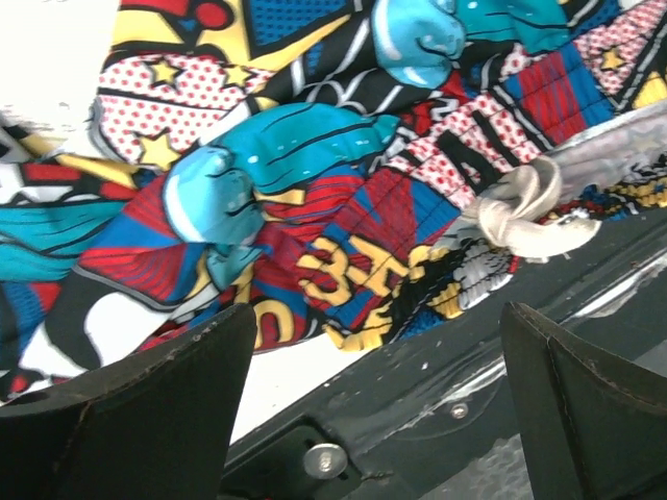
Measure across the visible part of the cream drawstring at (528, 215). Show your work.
Real span ≈ 4.6 cm
Endpoints: (501, 179), (557, 254)
Apparent span = sqrt((557 - 501)^2 + (254 - 179)^2) = 94 px
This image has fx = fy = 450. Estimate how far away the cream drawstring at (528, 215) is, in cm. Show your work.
Depth = focal length * real span / apparent span = 450 * 4.6 / 94 = 22.0 cm
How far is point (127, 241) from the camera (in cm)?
17.6
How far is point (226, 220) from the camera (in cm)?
18.3
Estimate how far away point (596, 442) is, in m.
0.080
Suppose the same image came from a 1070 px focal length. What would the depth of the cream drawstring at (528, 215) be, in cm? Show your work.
Depth = focal length * real span / apparent span = 1070 * 4.6 / 94 = 52.4 cm
